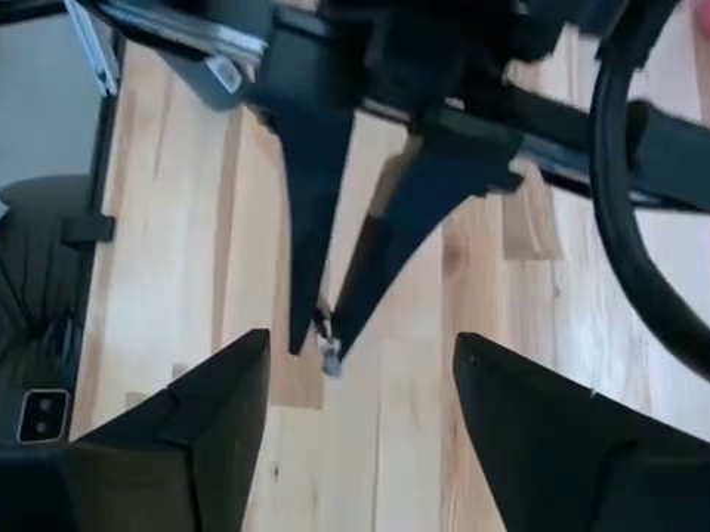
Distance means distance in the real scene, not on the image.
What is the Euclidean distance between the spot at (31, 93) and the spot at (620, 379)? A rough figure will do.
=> 197 cm
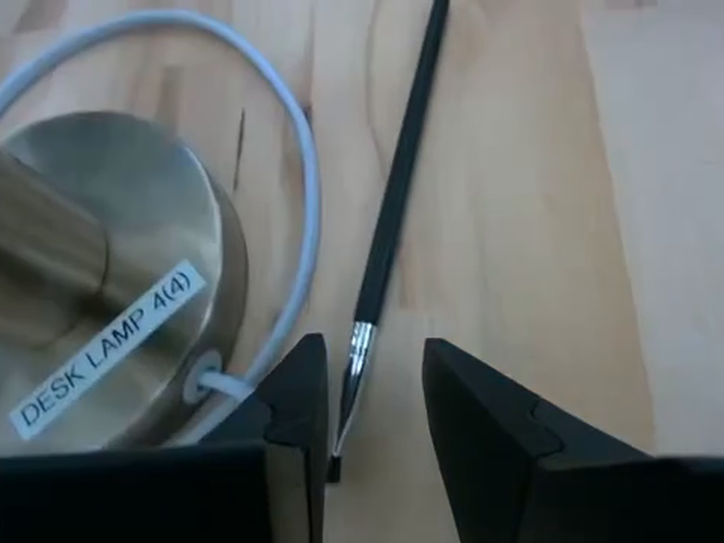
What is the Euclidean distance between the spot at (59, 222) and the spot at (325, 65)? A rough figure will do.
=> 9 cm
